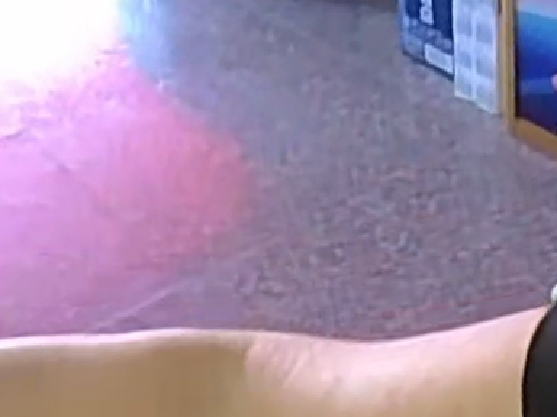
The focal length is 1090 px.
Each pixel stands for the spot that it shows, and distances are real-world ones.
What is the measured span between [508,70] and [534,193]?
246mm

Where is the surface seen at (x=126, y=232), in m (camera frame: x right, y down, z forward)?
(-0.261, 0.040, 1.892)

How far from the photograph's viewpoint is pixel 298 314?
164.8 centimetres

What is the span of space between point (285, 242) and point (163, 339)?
149.8cm

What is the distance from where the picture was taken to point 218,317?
5.612 ft

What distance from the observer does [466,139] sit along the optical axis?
6.662ft

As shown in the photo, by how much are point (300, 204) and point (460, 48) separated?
1.675 feet

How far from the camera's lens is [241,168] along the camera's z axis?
81.78 inches

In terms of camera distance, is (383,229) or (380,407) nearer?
(380,407)

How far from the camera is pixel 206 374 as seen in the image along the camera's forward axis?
1.097ft

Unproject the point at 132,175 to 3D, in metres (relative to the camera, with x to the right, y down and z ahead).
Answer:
(-0.274, -0.063, 2.060)

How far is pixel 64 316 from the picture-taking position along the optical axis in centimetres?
173.9

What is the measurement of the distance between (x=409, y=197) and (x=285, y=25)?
3.074 ft

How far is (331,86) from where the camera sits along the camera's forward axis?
234.1 cm

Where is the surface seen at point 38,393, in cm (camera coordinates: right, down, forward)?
(-7.3, 5.6, 33.6)

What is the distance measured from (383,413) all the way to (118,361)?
100 millimetres

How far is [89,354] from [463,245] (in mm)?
1446

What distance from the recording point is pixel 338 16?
9.109 feet

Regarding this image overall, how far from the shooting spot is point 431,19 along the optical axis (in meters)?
2.254
